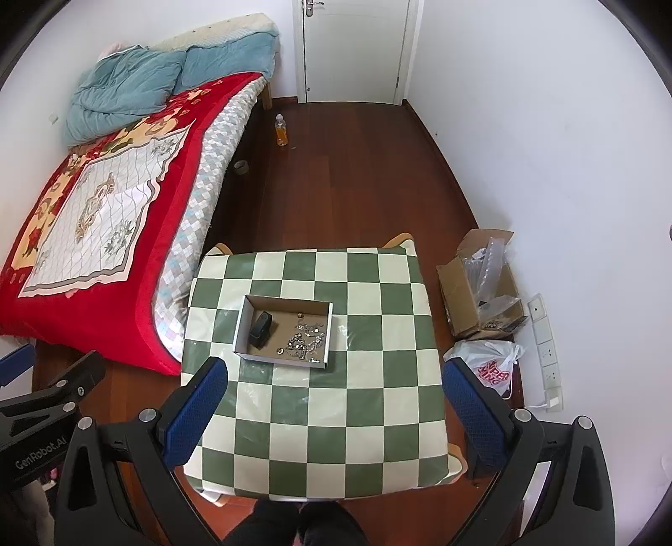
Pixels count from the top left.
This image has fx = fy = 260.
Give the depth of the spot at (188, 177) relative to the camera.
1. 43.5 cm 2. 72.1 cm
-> 2
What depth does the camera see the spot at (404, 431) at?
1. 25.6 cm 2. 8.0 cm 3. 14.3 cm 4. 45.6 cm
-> 4
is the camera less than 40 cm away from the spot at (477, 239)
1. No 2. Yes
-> 1
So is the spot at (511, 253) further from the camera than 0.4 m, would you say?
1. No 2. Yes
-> 2
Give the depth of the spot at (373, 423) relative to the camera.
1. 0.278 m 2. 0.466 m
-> 2
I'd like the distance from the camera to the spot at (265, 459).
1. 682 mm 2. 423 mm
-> 2
